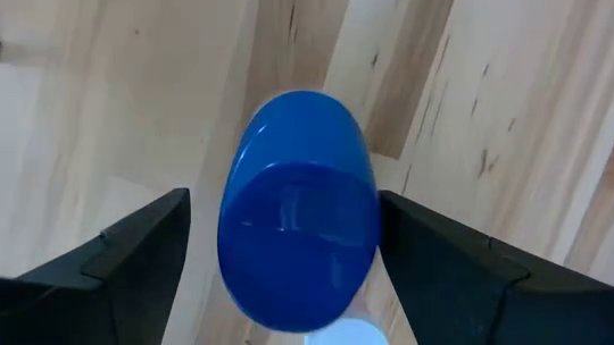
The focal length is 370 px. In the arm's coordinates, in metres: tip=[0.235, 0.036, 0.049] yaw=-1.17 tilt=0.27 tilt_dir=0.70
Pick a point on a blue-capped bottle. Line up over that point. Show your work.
Blue-capped bottle: at (300, 225)
Going straight down, the gripper lands at: (290, 207)
Offset right in the picture ≈ 0.003 m
Offset up in the picture ≈ 0.001 m
Picture right, in the arm's axes = (cos(yaw), sin(yaw)) = (cos(-1.17), sin(-1.17)) = (0.390, -0.921)
Picture up, in the arm's axes = (-sin(yaw), cos(yaw)) = (0.921, 0.390)
Move = offset right × picture right + offset up × picture up = 0.003 × (0.390, -0.921) + 0.001 × (0.921, 0.390) = (0.002, -0.002) m
New position = tip + move = (0.235, 0.036) + (0.002, -0.002) = (0.237, 0.034) m
Length of the move = √(0.002² + (-0.002)²) = 0.003 m
Lined up before moving (within 0.02 m)? 0.003 < 0.02, so yes
